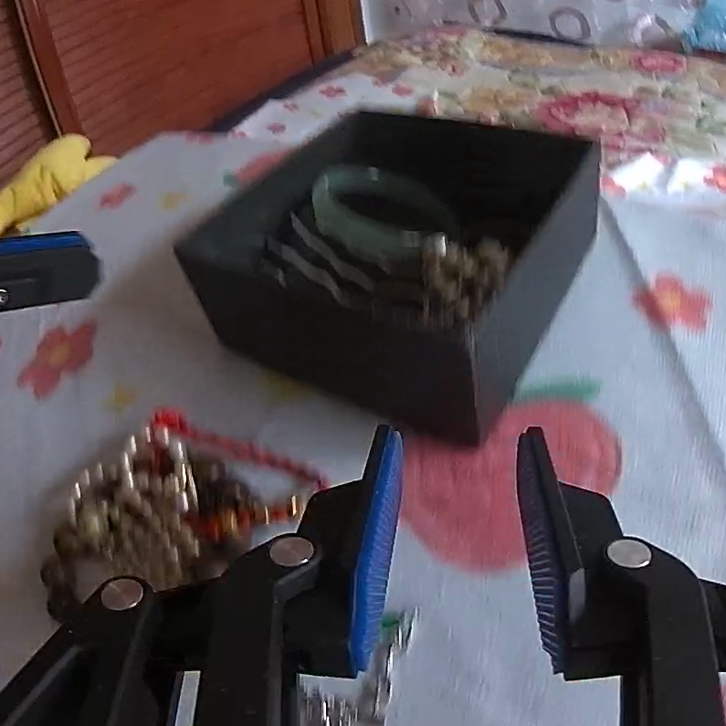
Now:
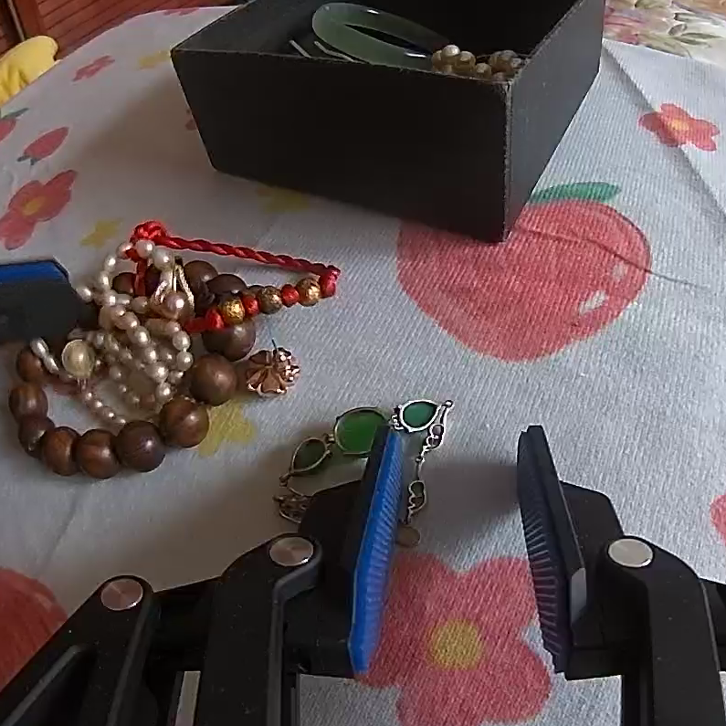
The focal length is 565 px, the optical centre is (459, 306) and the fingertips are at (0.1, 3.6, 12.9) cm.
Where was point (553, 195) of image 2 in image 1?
[535, 395]
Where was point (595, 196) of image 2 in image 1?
[576, 395]
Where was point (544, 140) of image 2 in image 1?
[527, 339]
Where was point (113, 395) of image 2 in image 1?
[128, 565]
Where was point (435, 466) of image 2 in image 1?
[401, 668]
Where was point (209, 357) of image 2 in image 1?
[214, 554]
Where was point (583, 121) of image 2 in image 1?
[575, 301]
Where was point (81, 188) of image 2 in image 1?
[102, 344]
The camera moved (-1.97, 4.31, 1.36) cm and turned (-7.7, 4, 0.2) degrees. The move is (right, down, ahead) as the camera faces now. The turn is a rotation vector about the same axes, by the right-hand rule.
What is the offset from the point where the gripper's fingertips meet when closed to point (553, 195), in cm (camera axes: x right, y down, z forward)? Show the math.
In image 1: (535, 395)
Lens distortion: small
Corrected for the turn = (535, 395) rotated by (7.7, -4, -0.2) degrees = (495, 318)
Parallax in y = 318 - 195 = 123 px
Pixels from centre = 318 - 306 = 12 px
Depth = (focal length * move down - pixels from centre * move ahead) / parallax = (565 * 4.31 - 12 * 1.36) / 123 = (2435.15 - 16.32) / 123 = 2418.83 / 123 = 19.7 cm
Right of the camera: about 3.4 cm
Down from the camera: about -4.0 cm
Offset = (right, down, depth) - fingertips = (3.4, -4.0, 19.7) - (0.1, 3.6, 12.9) = (3.3, -7.6, 6.8) cm
If I closed now, would that point be between the fingertips? no
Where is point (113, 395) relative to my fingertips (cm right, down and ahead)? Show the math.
In image 1: (128, 565)
Lens distortion: too large to triangulate
Depth by eye: about 14.1 cm
Right of the camera: about -10.1 cm
Down from the camera: about 2.6 cm
Offset = (right, down, depth) - fingertips = (-10.1, 2.6, 14.1) - (0.1, 3.6, 12.9) = (-10.2, -1.0, 1.2) cm
If I closed now, would that point be between the fingertips? no
